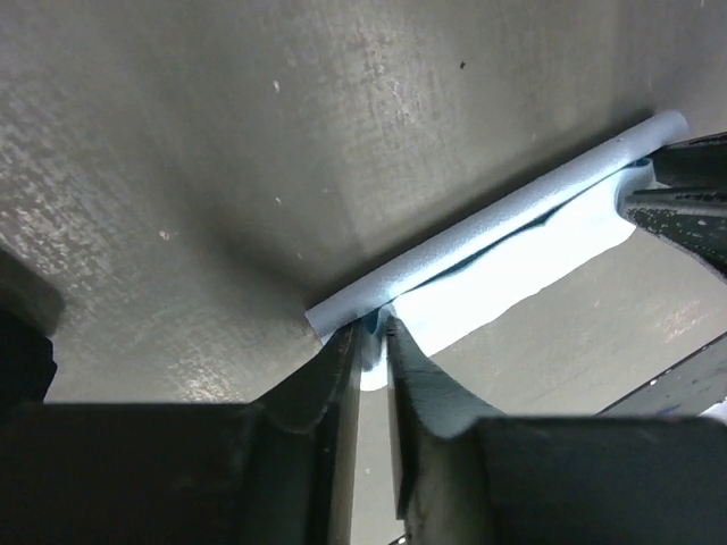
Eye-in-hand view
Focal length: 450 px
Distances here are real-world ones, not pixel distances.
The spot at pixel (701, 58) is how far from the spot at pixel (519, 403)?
17.4 cm
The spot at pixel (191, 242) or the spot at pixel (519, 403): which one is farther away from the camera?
the spot at pixel (519, 403)
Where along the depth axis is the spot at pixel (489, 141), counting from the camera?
13.0 cm
